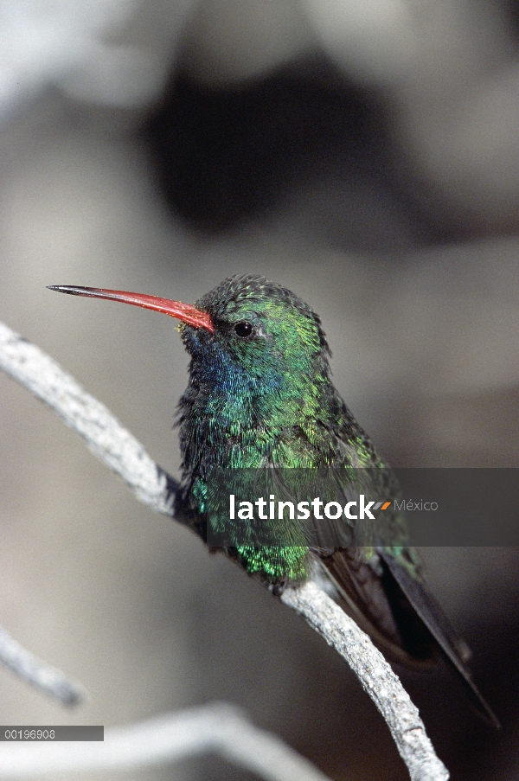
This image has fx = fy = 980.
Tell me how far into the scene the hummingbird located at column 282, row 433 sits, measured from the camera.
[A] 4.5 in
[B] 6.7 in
A
